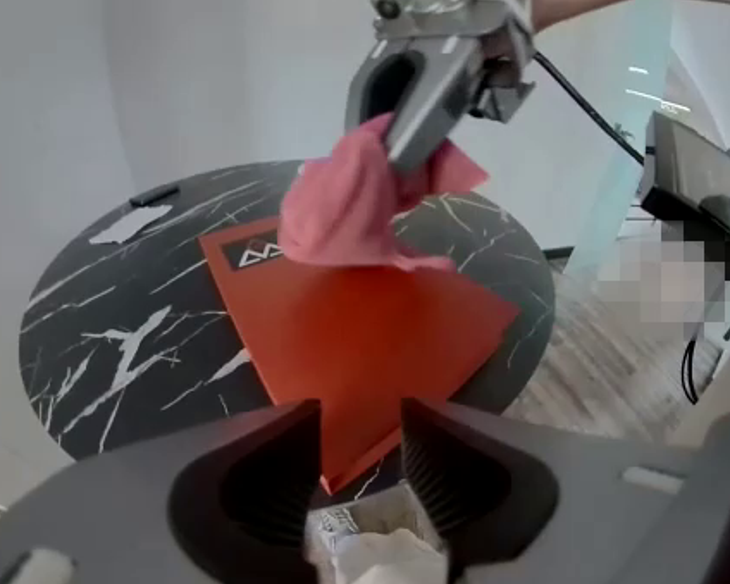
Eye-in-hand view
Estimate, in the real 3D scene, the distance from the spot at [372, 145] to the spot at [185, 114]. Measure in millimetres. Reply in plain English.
Taking depth into account, the spot at [372, 145] and the spot at [185, 114] are 963 millimetres apart.
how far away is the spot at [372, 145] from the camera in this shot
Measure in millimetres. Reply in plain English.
The depth of the spot at [372, 145] is 127 millimetres.
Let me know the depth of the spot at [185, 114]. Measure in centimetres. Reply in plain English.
Measured from the camera, the spot at [185, 114] is 65.7 centimetres away.
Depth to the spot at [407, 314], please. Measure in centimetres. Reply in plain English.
The spot at [407, 314] has a depth from the camera of 17.2 centimetres.
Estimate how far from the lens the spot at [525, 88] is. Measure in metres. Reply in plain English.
The spot at [525, 88] is at a depth of 0.162 metres.
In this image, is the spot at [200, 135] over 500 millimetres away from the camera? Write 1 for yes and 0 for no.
1
